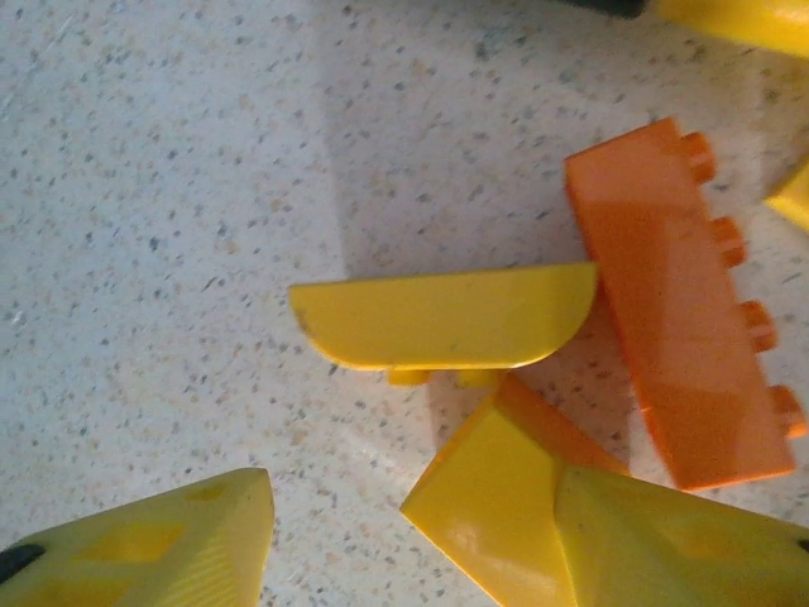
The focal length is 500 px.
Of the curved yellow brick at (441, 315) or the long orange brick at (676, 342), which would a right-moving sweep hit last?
the long orange brick

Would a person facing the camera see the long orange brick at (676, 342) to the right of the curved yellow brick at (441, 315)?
no

